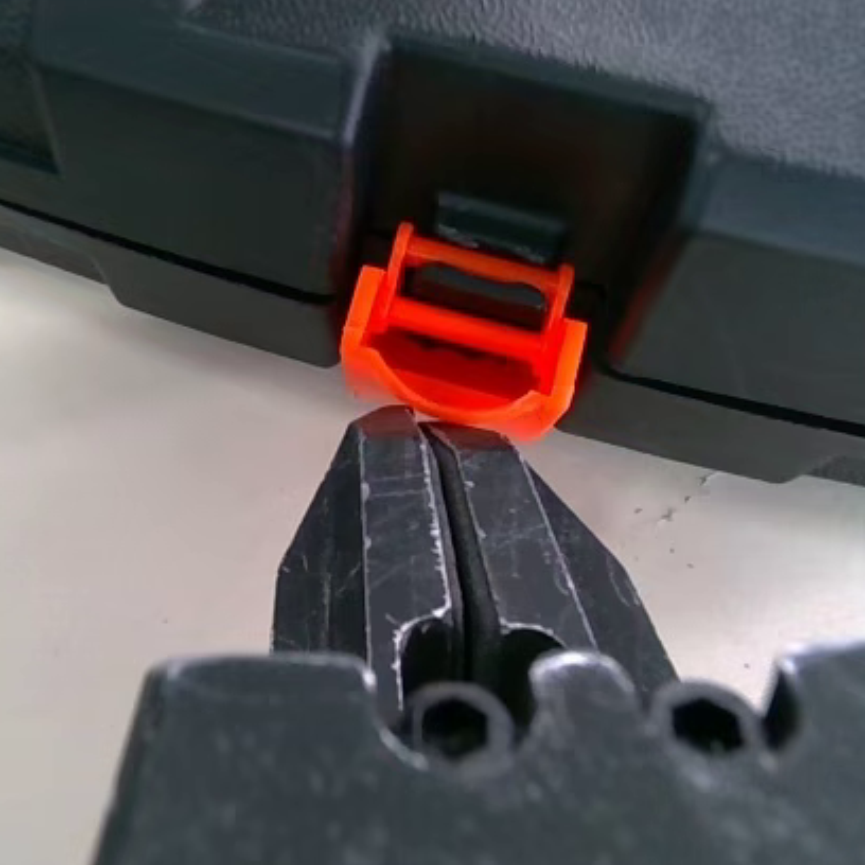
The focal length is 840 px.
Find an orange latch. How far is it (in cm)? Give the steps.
Position in the image: (461, 329)
Endpoints: (351, 302), (580, 364)
Apparent size = √((580 − 351)² + (364 − 302)²) = 237 px
Real size ≈ 2.7 cm
Distance from the camera = focal length × real size / apparent size = 840 × 2.7 / 237 = 9.6 cm
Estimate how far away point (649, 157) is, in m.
0.091
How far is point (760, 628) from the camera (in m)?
0.124
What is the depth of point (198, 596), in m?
0.122
